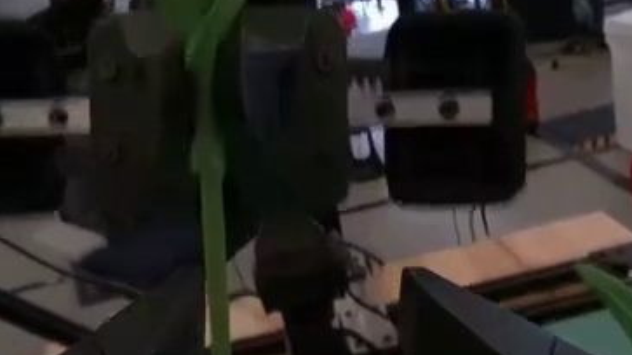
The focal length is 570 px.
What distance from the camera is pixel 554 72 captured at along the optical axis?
12.516 feet

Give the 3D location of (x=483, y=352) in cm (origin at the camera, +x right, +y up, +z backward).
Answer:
(2.2, -2.3, -7.7)

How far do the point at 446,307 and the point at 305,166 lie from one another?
0.197 feet

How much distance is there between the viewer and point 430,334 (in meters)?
0.09

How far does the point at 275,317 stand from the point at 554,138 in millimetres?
2638

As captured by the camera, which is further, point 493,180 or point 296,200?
point 493,180

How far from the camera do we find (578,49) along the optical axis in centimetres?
409.7

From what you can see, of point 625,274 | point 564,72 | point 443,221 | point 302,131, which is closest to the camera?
point 302,131

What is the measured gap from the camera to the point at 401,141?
17.6 cm

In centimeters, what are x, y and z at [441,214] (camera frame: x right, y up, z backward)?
(53.0, -16.3, -250.7)

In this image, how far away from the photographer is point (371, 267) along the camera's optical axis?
2.398 ft

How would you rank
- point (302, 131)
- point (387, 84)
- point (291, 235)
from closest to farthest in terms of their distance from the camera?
point (302, 131), point (387, 84), point (291, 235)

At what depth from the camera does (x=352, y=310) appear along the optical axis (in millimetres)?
628

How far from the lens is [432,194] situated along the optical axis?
0.579 ft

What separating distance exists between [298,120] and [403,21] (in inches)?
2.15

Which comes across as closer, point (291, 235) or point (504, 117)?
point (504, 117)

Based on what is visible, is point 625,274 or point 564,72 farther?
point 564,72

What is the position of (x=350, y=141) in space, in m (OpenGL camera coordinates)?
(0.008, 0.009, -0.144)

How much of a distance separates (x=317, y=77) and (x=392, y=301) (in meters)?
0.54

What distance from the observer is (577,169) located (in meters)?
2.64

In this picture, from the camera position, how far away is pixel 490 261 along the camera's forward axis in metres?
0.69

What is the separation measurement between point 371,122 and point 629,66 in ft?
9.23

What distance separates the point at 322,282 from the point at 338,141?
1.447 feet
